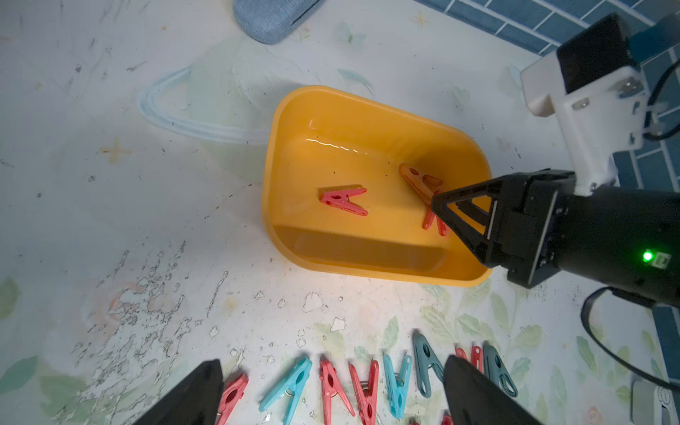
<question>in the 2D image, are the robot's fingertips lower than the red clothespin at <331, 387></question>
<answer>No.</answer>
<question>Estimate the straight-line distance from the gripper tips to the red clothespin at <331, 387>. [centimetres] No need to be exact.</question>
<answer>My estimate: 16 cm.</answer>
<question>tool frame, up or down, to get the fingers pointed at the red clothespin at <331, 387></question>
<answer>You'd move down.</answer>
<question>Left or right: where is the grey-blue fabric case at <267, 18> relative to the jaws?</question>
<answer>Confirmed: left.</answer>
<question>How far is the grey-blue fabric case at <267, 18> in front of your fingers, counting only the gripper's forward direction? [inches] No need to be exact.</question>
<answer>About 11 in, forward only.</answer>
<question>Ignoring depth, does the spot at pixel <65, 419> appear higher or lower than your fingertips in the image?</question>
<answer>The spot at pixel <65, 419> is lower in the image.</answer>
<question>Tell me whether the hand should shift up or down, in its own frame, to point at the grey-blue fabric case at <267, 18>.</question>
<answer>Move the gripper up.</answer>
